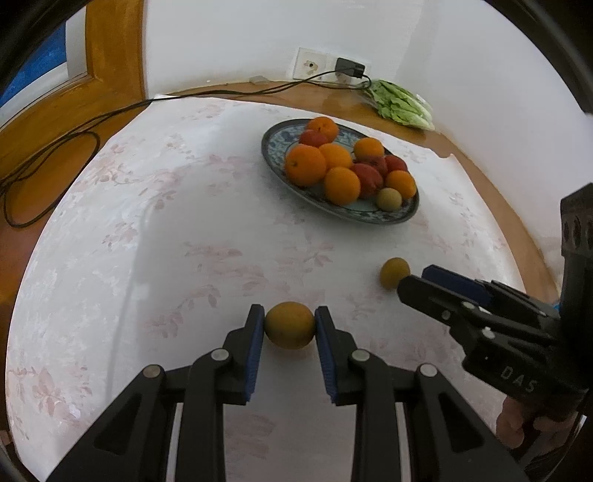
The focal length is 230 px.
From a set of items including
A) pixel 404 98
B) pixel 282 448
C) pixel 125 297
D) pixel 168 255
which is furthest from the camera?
pixel 404 98

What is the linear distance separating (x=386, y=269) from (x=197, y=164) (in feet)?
0.620

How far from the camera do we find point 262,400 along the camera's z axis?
0.106 meters

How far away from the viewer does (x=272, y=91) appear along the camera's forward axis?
355 mm

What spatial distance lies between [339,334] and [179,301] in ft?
0.310

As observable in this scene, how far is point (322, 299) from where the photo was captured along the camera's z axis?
148mm

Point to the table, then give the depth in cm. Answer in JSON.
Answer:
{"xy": [148, 222], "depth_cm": 15.0}

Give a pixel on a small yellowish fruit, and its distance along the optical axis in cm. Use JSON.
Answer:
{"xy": [289, 325], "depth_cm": 10.7}

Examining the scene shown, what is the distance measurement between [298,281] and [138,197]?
15.0 cm

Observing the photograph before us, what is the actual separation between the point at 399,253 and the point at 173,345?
0.618ft

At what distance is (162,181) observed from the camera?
0.174 meters

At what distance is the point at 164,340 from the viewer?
111 millimetres

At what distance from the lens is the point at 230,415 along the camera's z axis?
0.319 feet

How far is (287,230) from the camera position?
172 mm

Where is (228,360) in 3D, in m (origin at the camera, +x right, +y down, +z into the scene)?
(-0.021, 0.039, 0.075)

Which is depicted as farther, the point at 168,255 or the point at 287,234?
the point at 287,234

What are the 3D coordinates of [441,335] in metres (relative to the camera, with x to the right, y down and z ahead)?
(0.130, 0.069, 0.149)

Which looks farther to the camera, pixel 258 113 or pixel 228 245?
pixel 258 113

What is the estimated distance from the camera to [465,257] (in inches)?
8.16
